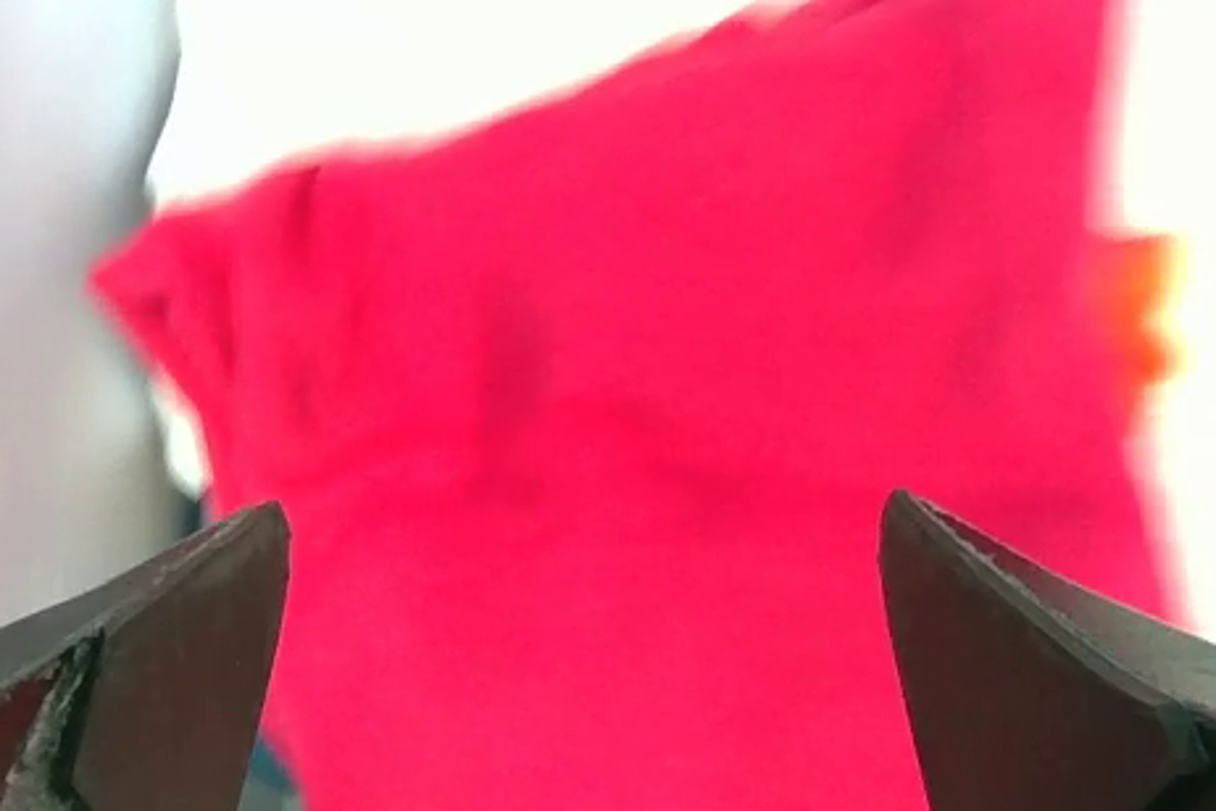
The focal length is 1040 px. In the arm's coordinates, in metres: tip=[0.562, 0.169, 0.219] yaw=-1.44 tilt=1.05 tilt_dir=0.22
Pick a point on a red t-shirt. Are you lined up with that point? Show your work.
Red t-shirt: pixel (654, 472)
Spot straight below the gripper: (653, 545)
Error right in the picture ≈ 0.000 m
Error up in the picture ≈ 0.017 m
Picture right, in the arm's axes = (cos(yaw), sin(yaw)) = (cos(-1.44), sin(-1.44)) = (0.130, -0.991)
Picture up, in the arm's axes = (-sin(yaw), cos(yaw)) = (0.991, 0.130)
Move = error right × picture right + error up × picture up = 0.000 × (0.130, -0.991) + 0.017 × (0.991, 0.130) = (0.017, 0.002) m
Goal = tip + move = (0.562, 0.169) + (0.017, 0.002) = (0.579, 0.171) m
Distance to move = √(0.017² + 0.002²) = 0.017 m
Lined up (within 0.02 m)? 0.017 < 0.02, so yes
